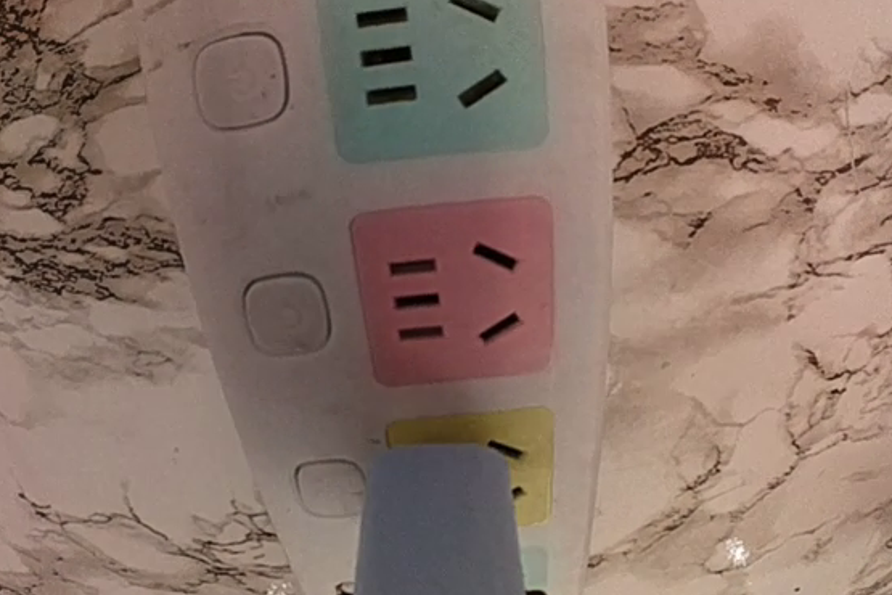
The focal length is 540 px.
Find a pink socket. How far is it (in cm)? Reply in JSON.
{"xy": [452, 288], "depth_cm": 9.3}
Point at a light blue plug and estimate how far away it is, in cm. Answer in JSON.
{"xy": [442, 581], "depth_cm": 7.6}
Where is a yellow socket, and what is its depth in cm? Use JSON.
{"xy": [532, 455], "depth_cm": 11.1}
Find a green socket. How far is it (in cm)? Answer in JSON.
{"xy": [433, 47], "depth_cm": 7.4}
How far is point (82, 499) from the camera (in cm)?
15.8
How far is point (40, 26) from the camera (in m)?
0.092
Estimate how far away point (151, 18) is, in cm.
7.0
